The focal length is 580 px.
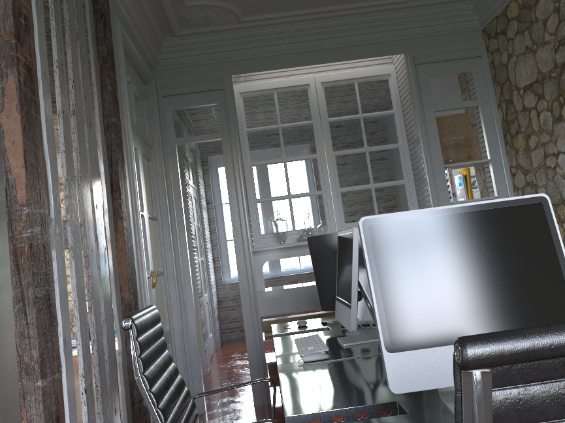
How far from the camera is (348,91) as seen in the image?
5166 mm

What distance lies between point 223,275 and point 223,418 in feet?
13.8

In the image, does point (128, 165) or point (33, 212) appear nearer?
point (33, 212)

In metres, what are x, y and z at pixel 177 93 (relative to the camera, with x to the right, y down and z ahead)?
(-0.87, -0.98, 4.73)

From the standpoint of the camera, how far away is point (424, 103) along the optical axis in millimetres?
4810

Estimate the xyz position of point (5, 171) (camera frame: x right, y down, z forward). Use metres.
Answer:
(-0.87, -0.13, 1.78)

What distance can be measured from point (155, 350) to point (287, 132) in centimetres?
338

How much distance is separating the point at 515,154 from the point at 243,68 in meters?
2.30

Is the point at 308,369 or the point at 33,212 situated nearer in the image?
the point at 33,212

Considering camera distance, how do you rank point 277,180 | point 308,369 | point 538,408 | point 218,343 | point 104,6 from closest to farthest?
point 538,408, point 308,369, point 104,6, point 277,180, point 218,343

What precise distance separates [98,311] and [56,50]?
114 cm

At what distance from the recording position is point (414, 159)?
5.02 m

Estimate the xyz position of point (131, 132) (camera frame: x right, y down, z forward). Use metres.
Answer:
(-0.91, -0.47, 3.42)

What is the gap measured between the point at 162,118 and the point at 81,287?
257 centimetres

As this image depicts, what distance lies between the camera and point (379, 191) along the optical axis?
201 inches

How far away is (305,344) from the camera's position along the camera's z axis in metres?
2.56

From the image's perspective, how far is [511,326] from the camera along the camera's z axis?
1.39m

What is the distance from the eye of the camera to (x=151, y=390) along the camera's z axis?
5.76 ft

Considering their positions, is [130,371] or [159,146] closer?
[130,371]

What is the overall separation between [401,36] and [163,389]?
3.82 metres

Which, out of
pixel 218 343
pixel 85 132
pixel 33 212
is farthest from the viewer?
pixel 218 343

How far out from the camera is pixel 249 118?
511 cm

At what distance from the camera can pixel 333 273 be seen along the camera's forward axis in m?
3.13
